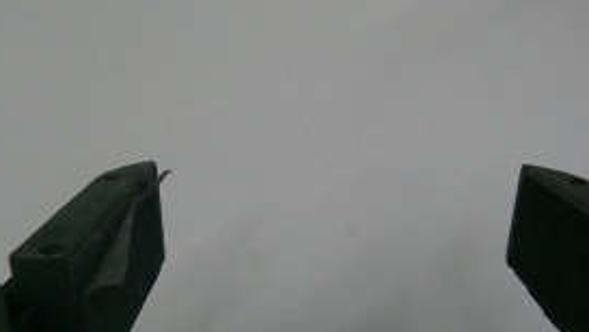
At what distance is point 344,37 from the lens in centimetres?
22.8

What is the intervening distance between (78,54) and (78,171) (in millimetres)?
86

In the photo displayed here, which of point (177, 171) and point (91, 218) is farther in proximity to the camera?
point (177, 171)

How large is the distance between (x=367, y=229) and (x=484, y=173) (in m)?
0.048

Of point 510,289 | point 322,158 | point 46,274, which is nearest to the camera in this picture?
point 46,274

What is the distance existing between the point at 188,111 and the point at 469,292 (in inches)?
5.29

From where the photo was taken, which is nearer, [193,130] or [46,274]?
[46,274]

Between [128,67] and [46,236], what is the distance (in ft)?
0.588

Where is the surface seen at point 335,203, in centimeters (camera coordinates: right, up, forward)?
(1.4, -1.3, 16.6)

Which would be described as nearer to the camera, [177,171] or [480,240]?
[480,240]

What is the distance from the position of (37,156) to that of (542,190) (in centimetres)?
19.2

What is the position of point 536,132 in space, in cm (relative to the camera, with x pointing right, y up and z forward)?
(9.1, 1.3, 17.8)

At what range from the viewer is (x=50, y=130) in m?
0.209

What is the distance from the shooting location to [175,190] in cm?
17.8

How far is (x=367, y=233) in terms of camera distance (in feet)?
0.516

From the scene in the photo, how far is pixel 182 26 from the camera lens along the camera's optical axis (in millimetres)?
251

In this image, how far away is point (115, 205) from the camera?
0.263 feet

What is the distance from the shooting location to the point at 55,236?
7.0 cm

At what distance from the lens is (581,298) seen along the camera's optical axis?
79 millimetres

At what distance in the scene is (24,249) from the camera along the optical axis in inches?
2.62

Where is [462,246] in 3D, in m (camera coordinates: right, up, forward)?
(0.054, -0.026, 0.151)

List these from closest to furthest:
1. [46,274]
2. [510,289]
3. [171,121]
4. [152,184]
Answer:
[46,274], [152,184], [510,289], [171,121]

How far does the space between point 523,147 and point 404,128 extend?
4.4 centimetres
